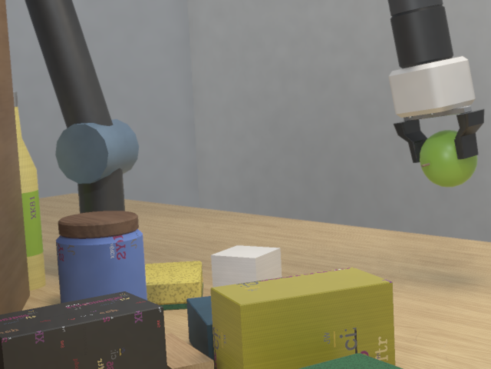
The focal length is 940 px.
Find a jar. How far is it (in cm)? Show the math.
Pixel: (100, 255)
Endpoints: (57, 259), (143, 254)
Apparent size = √((143 − 57)² + (259 − 254)²) = 86 px
Physical size ≈ 8.3 cm
Distance from the camera = focal length × physical size ÷ apparent size = 940 × 8.3 ÷ 86 = 90.7 cm
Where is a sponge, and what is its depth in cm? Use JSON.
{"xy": [173, 283], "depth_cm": 97.0}
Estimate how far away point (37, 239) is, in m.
1.104
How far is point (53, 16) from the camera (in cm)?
112.3
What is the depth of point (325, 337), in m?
0.714
